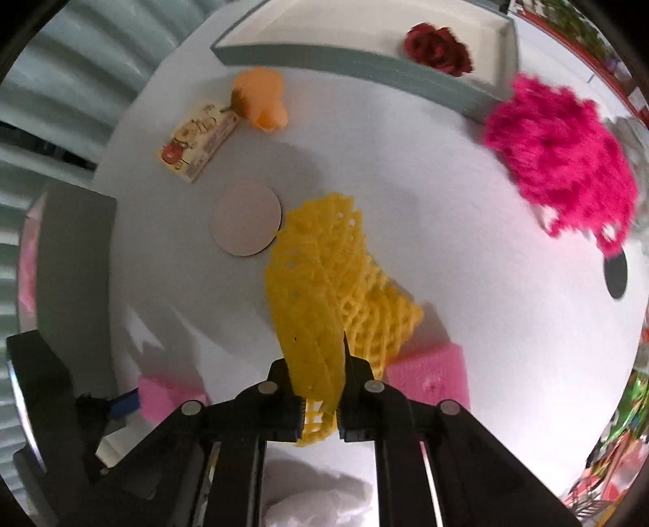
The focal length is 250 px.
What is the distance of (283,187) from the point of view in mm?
170

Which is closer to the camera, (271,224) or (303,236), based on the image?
(303,236)

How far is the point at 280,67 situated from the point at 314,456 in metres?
0.345

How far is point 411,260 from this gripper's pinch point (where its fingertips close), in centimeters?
7.8

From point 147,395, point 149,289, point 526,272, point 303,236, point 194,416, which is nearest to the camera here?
point 194,416

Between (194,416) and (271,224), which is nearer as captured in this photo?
(194,416)

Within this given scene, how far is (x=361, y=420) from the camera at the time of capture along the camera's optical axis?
68 millimetres

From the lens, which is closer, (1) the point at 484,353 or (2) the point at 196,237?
(1) the point at 484,353

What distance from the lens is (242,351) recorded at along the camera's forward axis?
6.71 inches

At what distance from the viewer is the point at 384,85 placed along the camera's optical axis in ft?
0.512

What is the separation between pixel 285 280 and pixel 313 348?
0.092 ft

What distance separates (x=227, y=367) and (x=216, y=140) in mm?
183

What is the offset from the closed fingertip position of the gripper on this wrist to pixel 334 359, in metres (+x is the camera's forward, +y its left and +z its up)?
(-0.049, -0.004, 0.009)

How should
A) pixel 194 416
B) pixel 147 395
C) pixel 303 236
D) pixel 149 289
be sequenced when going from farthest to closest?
pixel 149 289 → pixel 147 395 → pixel 303 236 → pixel 194 416

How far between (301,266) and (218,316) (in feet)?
0.366

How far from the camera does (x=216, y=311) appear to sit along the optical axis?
0.176m

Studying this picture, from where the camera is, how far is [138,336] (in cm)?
19.3

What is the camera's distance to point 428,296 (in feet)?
0.486

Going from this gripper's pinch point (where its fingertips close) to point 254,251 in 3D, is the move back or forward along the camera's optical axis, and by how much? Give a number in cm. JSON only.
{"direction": "forward", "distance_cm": 4.1}

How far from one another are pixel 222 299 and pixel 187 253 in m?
0.051

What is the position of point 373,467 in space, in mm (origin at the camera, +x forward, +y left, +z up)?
(147, -42, -147)

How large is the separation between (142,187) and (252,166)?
0.452 feet

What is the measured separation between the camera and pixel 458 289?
0.144 meters

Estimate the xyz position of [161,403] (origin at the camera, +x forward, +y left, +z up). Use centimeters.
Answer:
(15.7, 13.1, -10.6)

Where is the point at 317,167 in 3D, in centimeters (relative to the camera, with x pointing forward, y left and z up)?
(16.6, 0.1, 7.8)

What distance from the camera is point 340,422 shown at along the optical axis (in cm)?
7.1

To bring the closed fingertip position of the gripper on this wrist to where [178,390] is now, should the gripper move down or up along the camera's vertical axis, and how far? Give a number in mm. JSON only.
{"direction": "down", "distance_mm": 55}
